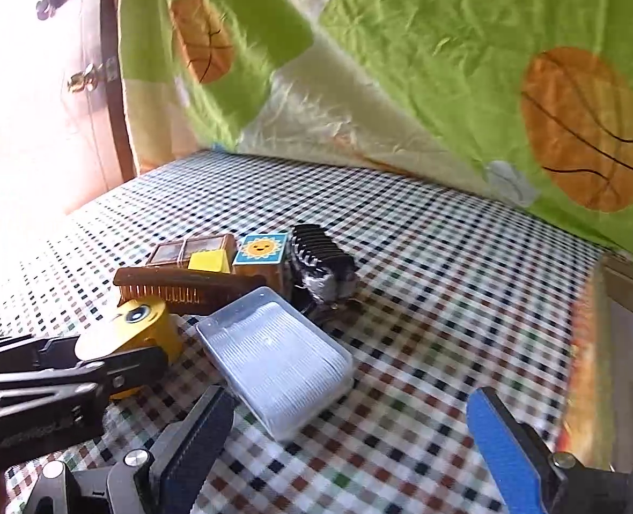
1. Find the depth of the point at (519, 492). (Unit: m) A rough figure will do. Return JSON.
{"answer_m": 0.06}
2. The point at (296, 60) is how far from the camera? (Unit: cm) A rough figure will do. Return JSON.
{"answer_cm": 37}
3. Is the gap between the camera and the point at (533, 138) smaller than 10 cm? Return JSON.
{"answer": false}
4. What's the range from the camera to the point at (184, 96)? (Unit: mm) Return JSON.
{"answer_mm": 486}
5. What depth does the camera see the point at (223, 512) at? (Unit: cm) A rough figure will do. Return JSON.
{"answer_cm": 11}
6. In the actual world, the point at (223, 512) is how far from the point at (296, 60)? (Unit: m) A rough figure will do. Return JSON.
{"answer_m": 0.45}
